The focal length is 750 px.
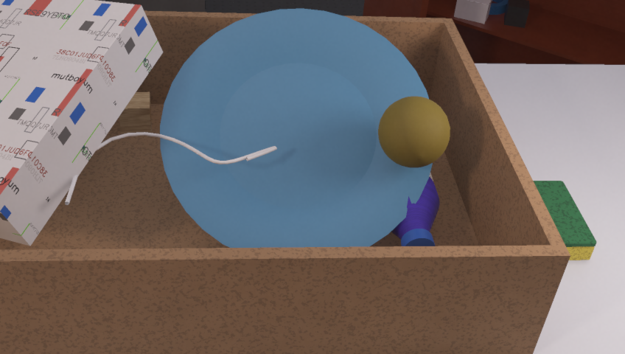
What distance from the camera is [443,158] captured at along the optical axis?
2.839 ft

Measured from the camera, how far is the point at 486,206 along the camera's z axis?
73.0 cm

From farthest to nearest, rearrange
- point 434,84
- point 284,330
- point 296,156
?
point 434,84, point 296,156, point 284,330

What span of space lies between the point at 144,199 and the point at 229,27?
196 millimetres

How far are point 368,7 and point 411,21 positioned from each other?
3.676 ft

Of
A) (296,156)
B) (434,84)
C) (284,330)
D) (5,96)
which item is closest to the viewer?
(284,330)

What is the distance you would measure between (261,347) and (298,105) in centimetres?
25.4

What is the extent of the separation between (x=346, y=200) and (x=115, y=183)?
0.822 feet

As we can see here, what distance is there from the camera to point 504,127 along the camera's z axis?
710 millimetres

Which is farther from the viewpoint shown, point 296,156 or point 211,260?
point 296,156

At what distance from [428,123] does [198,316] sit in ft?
0.858

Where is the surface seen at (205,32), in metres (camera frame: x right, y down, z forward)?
(-0.122, -0.165, 0.861)

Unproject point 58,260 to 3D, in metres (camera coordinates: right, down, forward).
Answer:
(-0.181, 0.060, 0.535)

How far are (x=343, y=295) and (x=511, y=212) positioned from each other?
0.184 metres

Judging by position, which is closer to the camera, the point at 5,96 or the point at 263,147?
the point at 5,96

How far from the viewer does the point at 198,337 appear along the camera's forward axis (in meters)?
0.598

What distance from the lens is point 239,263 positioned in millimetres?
552

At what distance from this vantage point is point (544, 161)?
880mm

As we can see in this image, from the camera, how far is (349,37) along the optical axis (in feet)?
2.523

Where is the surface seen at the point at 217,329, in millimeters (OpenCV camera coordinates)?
(-75, 120, 594)

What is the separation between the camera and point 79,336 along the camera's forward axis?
0.586 metres

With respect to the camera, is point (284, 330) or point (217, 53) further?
point (217, 53)

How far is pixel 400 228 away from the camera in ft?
2.324
